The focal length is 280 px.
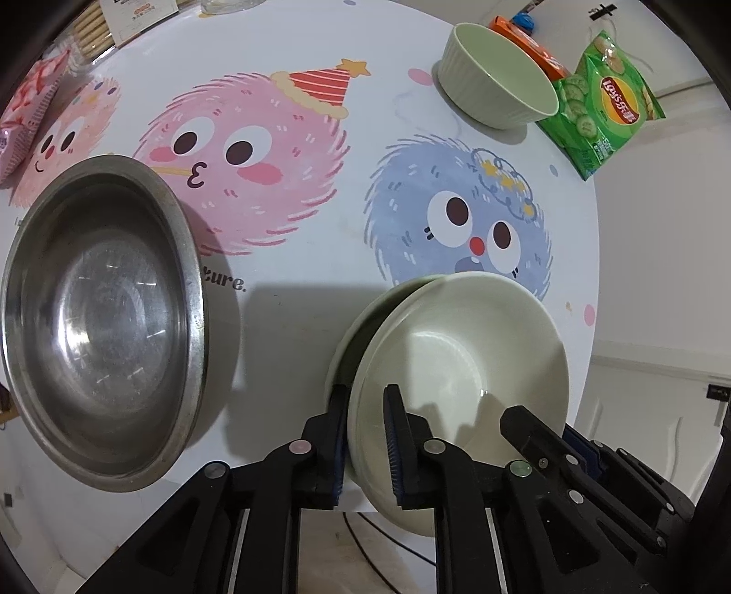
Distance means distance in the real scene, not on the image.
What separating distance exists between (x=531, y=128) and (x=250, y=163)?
28.9cm

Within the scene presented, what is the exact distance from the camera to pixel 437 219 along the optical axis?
188 mm

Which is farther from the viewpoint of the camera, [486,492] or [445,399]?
[445,399]

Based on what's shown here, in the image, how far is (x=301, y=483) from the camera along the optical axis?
0.068 m

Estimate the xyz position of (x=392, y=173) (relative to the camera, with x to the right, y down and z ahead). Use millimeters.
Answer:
(18, -104, 178)

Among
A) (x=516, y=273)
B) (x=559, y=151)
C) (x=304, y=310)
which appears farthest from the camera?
(x=559, y=151)

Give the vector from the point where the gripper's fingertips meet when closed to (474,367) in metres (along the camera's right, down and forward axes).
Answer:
(0.064, -0.007, 0.028)

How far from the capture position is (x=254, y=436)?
161mm

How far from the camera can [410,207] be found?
0.182 m

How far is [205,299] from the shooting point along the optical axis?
104mm

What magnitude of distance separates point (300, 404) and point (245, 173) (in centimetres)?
15.3

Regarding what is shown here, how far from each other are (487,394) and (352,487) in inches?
4.60

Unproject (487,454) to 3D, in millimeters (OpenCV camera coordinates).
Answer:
(72, 79, 143)

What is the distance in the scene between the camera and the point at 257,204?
6.14 inches

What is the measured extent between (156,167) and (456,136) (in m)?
0.234

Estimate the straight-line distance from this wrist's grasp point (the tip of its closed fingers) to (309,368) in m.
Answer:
0.053

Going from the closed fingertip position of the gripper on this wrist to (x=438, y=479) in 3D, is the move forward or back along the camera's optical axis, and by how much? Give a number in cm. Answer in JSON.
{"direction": "back", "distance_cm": 6.4}

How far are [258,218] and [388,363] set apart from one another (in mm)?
116

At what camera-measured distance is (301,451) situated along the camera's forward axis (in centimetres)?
7.6

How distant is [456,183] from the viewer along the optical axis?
0.630ft

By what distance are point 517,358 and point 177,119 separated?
0.926ft

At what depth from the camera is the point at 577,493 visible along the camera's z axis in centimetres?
6.4

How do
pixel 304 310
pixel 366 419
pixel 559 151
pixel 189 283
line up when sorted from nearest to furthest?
pixel 189 283
pixel 366 419
pixel 304 310
pixel 559 151

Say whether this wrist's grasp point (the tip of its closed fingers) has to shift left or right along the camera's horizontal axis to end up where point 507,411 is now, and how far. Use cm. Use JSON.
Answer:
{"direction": "right", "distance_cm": 7.2}

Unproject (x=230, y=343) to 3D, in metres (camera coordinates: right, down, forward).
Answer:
(-0.082, 0.014, 0.156)

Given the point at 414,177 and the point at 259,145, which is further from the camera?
the point at 414,177

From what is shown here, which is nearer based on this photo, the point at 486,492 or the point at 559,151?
the point at 486,492
